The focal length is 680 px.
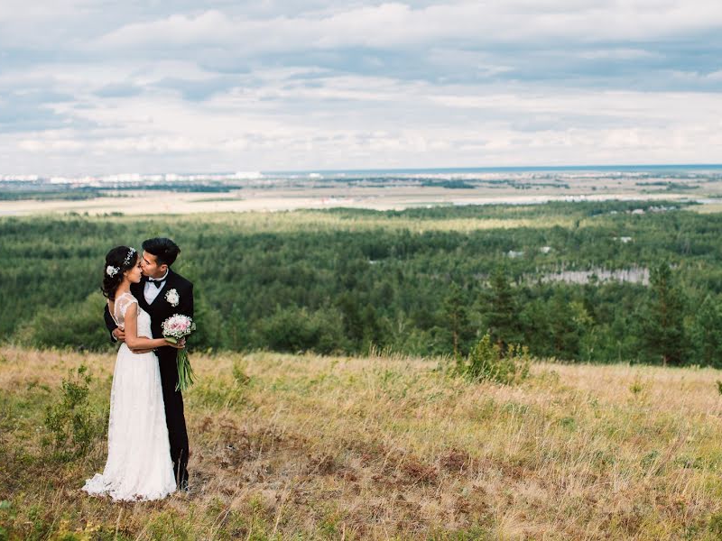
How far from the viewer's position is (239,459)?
27.2 ft

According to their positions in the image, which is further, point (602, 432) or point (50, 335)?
point (50, 335)

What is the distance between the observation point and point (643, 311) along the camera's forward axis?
67121 millimetres

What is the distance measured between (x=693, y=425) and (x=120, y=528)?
8.46m

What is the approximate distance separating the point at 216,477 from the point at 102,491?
4.05 ft

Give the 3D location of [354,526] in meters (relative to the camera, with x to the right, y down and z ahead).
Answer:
(-0.06, 2.43, 6.50)

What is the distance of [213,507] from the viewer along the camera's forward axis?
6706 millimetres

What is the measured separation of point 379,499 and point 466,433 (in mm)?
2643

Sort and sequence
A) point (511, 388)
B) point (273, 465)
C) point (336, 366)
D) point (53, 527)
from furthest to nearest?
point (336, 366) > point (511, 388) > point (273, 465) > point (53, 527)

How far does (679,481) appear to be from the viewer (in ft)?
25.3

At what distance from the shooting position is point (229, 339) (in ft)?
183

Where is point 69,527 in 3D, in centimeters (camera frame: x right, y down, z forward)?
(-254, 225, 599)

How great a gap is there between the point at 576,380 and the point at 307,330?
44.4 meters

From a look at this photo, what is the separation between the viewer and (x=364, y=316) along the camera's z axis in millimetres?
66124

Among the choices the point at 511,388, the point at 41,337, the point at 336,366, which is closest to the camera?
the point at 511,388

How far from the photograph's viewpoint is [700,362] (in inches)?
1704

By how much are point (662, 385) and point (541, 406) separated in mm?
5686

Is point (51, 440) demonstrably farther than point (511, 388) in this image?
No

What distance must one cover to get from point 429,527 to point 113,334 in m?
3.59

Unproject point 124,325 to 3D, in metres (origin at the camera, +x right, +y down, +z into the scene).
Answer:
(-2.25, 0.53, 6.53)

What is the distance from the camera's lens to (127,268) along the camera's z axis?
6463mm

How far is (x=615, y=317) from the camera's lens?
2820 inches

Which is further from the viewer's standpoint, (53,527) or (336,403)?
(336,403)
